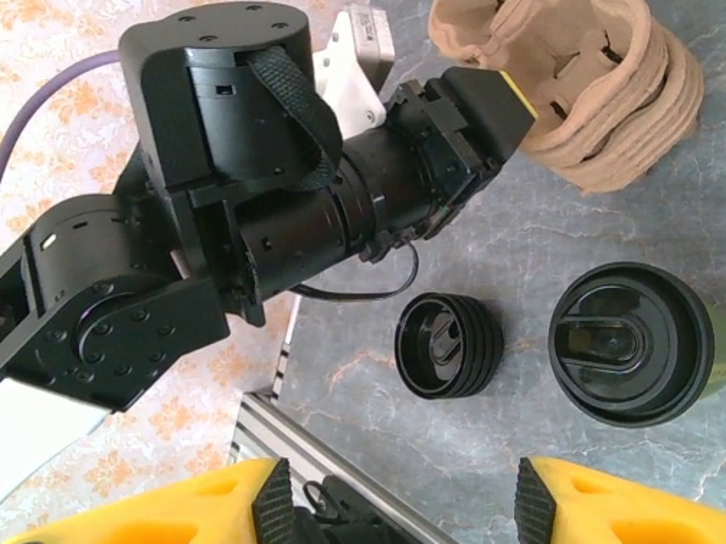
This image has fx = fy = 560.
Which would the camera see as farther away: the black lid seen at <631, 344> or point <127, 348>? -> The black lid seen at <631, 344>
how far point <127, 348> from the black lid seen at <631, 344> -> 23.7 centimetres
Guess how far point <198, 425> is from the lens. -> 77.0 centimetres
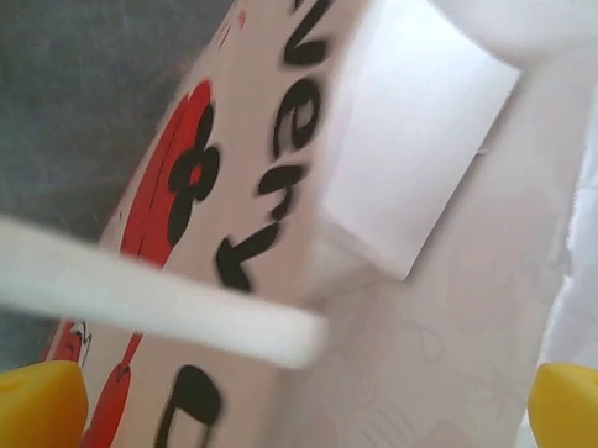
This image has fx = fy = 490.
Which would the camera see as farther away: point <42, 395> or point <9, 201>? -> Point <9, 201>
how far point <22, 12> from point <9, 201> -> 10.8 centimetres
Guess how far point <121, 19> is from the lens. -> 29.6 centimetres
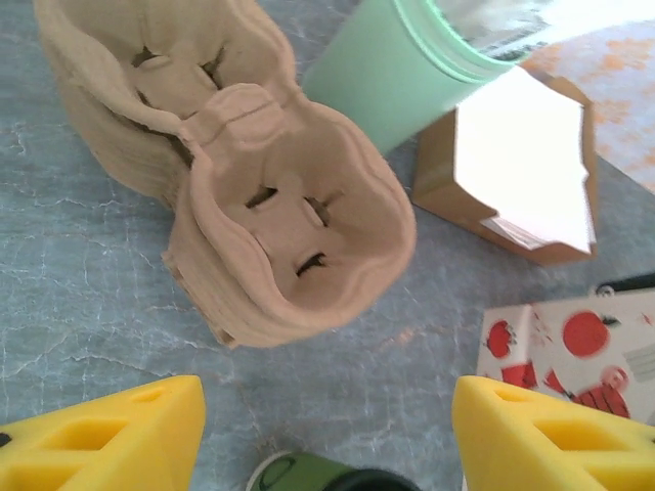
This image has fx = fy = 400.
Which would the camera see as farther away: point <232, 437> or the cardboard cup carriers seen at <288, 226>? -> Point <232, 437>
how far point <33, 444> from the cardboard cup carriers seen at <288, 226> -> 17.3 centimetres
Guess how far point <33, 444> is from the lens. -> 6.2 centimetres
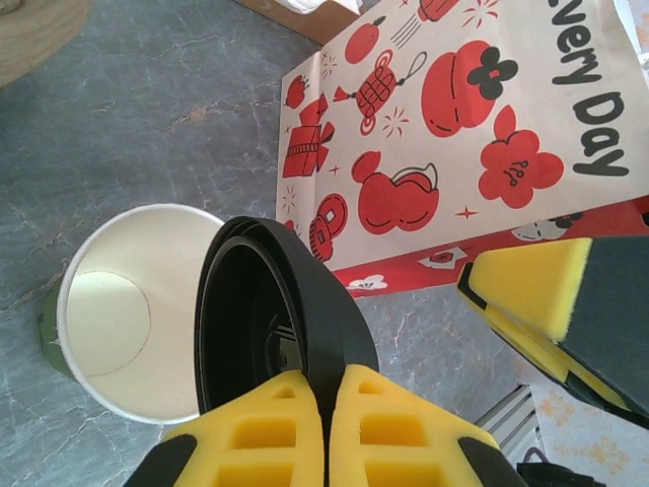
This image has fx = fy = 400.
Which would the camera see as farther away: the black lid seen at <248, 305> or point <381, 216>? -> Point <381, 216>
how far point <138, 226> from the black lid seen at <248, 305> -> 6.2 centimetres
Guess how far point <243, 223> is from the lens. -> 12.5 centimetres
